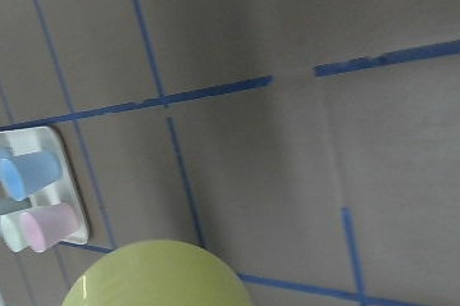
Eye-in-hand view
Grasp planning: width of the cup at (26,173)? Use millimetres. It's about 65 mm across.
